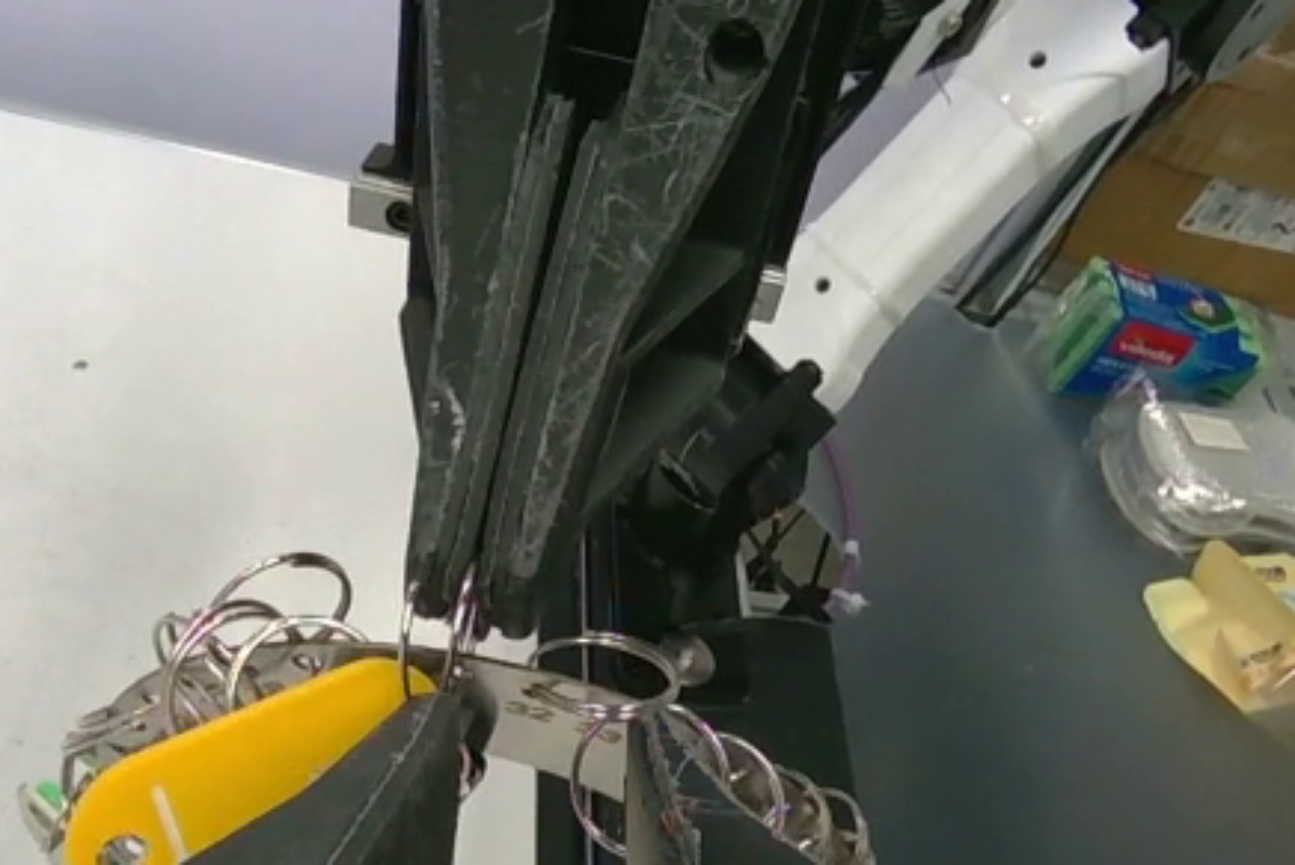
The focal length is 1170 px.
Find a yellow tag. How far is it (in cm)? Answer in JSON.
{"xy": [188, 789], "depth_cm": 14.1}
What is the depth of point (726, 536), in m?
0.602
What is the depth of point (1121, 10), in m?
0.443
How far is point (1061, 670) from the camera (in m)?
0.671
